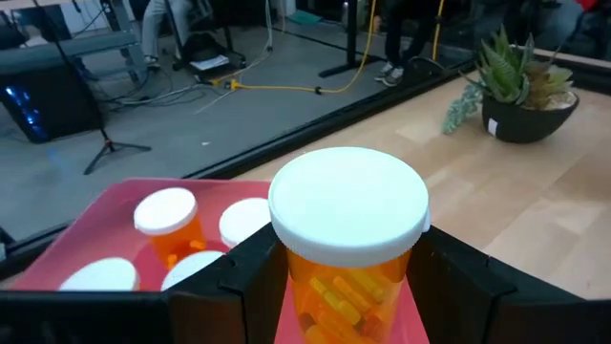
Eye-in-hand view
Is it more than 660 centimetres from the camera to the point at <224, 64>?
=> no
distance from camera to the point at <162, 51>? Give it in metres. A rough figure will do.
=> around 3.24 metres
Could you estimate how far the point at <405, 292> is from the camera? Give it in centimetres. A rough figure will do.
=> around 24 centimetres
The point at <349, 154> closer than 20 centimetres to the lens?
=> yes
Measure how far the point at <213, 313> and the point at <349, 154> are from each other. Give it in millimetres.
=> around 67 millimetres
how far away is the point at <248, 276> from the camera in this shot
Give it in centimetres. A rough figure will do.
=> around 6 centimetres
